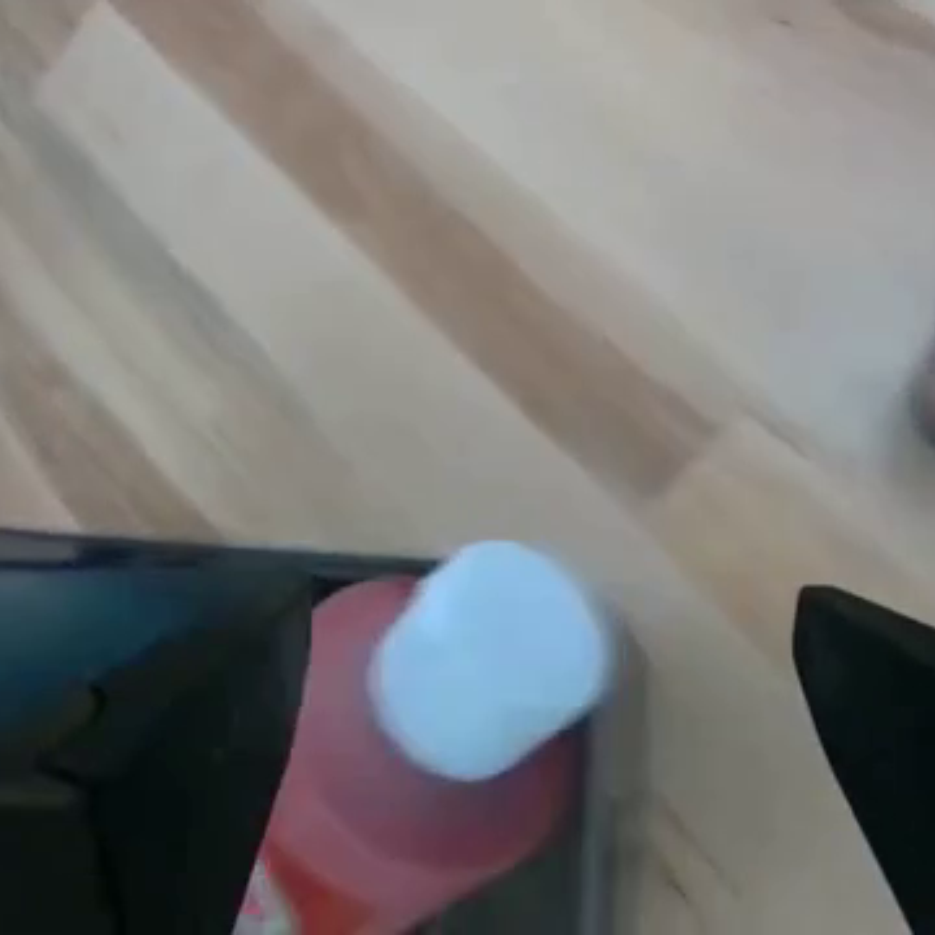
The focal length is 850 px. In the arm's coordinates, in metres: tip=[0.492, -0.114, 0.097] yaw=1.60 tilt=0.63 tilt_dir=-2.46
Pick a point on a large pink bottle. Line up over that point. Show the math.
Large pink bottle: pixel (463, 653)
Spot straight below the gripper: (579, 612)
Error right in the image ≈ -0.013 m
Error up in the image ≈ -0.006 m
Image right, in the arm's axes = (cos(yaw), sin(yaw)) = (cos(1.60), sin(1.60)) = (-0.029, 1.000)
Image up, in the arm's axes = (-sin(yaw), cos(yaw)) = (-1.000, -0.029)
Move = error right × image right + error up × image up = -0.013 × (-0.029, 1.000) + (-0.006) × (-1.000, -0.029) = (0.006, -0.013) m
Target = tip + move = (0.492, -0.114) + (0.006, -0.013) = (0.498, -0.127) m
Distance to move = √(0.006² + (-0.013)²) = 0.014 m
Lined up before the move (within 0.02 m)? 0.014 < 0.02, so yes
